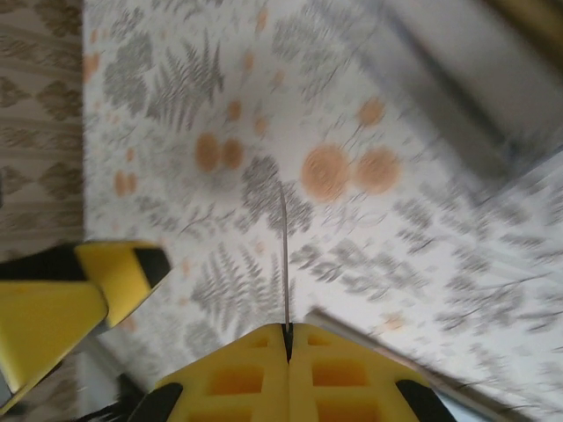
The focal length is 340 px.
Estimate the extra distance from the camera to the spot at pixel x=385, y=170 compared with the spot at pixel x=342, y=382.
=> 14.5 centimeters
The spot at pixel x=385, y=170 is how far from the spot at pixel x=342, y=382?
=> 16.6 centimeters
What's the camera's distance to the spot at pixel x=87, y=46?
=> 54.9 centimeters
Estimate how far the spot at pixel x=394, y=185 lies from the spot at pixel x=46, y=76 in the physical scene.
=> 64.0 centimeters
Of the spot at pixel x=116, y=242 and the spot at pixel x=46, y=76, which is a longer way from the camera?
=> The spot at pixel x=46, y=76
The spot at pixel x=394, y=185 is how far from the camera?
=> 21.5 centimeters
What distance is the spot at pixel x=175, y=388 from the camera at?
=> 6.2 centimeters
In three-dimensional space, how far apart are the spot at pixel x=87, y=46 and the spot at pixel x=175, y=388?
=> 64.4 centimeters
